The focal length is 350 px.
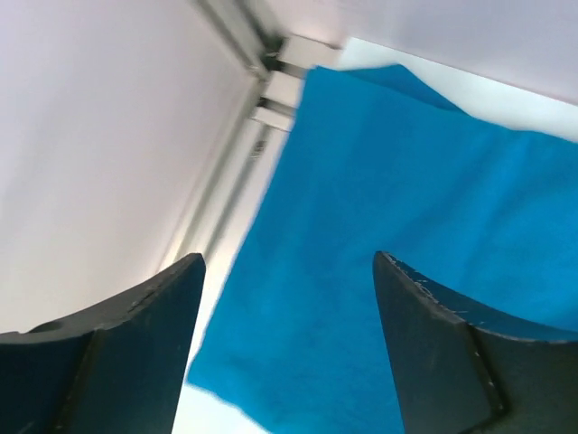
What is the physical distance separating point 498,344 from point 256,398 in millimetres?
198

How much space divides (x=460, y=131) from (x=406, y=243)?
0.076 metres

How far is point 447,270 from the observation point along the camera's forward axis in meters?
0.206

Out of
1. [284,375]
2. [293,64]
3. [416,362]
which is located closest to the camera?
[416,362]

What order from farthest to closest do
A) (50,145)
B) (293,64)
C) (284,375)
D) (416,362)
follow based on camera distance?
1. (293,64)
2. (284,375)
3. (50,145)
4. (416,362)

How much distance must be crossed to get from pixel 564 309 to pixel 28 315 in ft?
0.996

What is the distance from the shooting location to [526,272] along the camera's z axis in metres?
0.194

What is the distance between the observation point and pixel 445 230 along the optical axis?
0.210 metres

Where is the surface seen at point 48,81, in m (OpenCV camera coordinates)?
(-0.113, -0.063, 0.166)

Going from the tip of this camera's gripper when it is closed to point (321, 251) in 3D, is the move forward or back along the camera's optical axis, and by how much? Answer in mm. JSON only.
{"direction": "forward", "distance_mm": 81}

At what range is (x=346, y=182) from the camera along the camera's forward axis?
0.231 meters

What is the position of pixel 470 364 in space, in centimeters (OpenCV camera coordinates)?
(3.7, 3.0, 7.1)

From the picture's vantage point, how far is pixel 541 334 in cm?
6.5

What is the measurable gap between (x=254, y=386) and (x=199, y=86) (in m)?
0.207

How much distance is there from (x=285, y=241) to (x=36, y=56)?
6.39 inches

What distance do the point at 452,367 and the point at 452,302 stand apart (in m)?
0.017

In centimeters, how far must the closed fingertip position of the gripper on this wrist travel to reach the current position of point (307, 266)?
8.4

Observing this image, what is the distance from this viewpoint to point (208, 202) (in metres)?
0.278

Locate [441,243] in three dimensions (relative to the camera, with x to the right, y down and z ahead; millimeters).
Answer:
(91, 16, 210)

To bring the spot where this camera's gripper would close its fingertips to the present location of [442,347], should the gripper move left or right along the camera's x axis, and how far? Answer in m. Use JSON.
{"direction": "right", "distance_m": 0.039}

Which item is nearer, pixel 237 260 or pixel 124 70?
pixel 124 70

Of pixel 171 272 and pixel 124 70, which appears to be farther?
pixel 124 70

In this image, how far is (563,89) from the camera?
0.638ft

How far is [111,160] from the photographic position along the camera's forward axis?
212 millimetres

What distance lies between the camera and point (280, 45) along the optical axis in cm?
27.3

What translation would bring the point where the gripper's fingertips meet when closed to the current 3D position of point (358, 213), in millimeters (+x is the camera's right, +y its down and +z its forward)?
(46, -20, 77)
